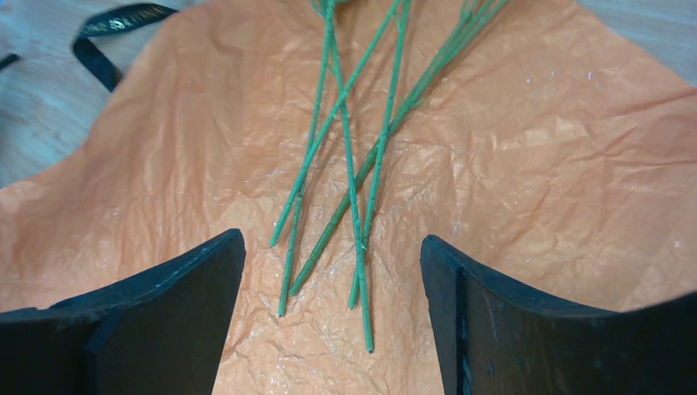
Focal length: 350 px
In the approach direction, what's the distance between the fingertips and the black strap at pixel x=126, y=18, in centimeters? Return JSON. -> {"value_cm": 30}
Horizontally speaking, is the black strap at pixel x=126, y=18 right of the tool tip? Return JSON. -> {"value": false}
